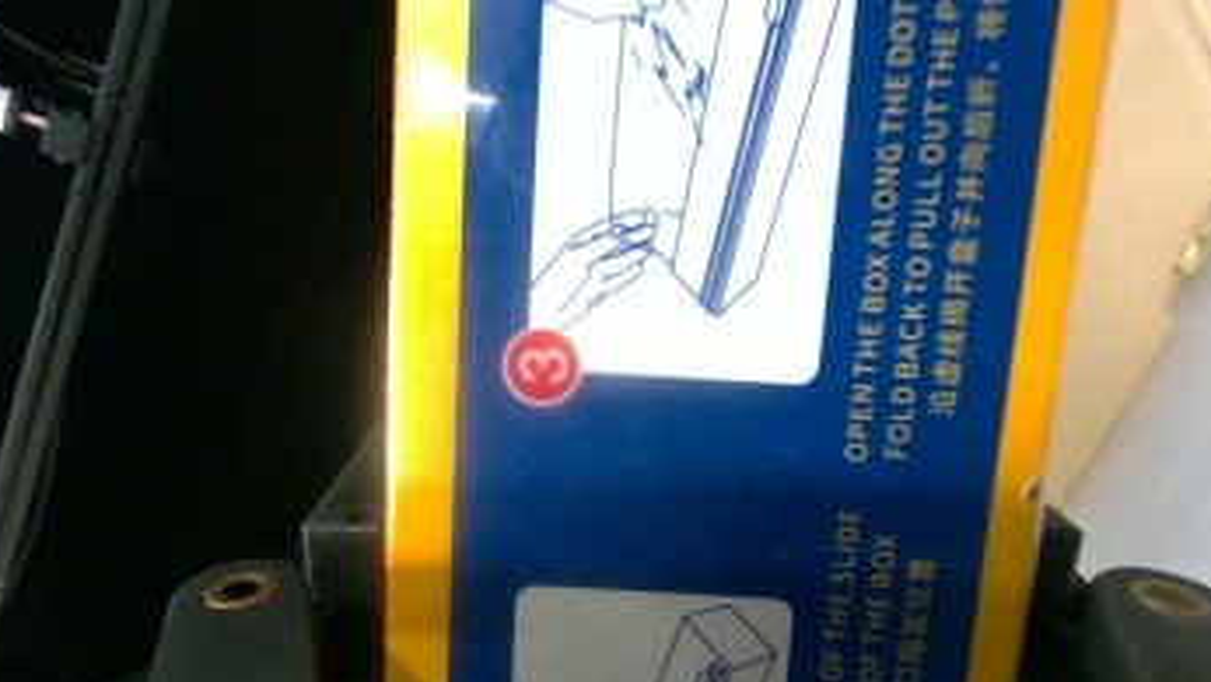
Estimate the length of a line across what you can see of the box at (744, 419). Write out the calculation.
True span ≈ 5.8 cm
Opposite edges: (389, 415), (1044, 423)
Span in pixels = √((1044 − 389)² + (423 − 415)²) = 655 px
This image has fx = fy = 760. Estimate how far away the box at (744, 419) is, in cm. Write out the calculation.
Depth = focal length × true span ÷ span in pixels = 760 × 5.8 ÷ 655 = 6.7 cm
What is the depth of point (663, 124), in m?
0.064
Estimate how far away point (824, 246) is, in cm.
6.5
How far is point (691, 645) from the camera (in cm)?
7.2
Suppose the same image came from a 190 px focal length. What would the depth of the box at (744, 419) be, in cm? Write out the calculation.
Depth = focal length × true span ÷ span in pixels = 190 × 5.8 ÷ 655 = 1.7 cm
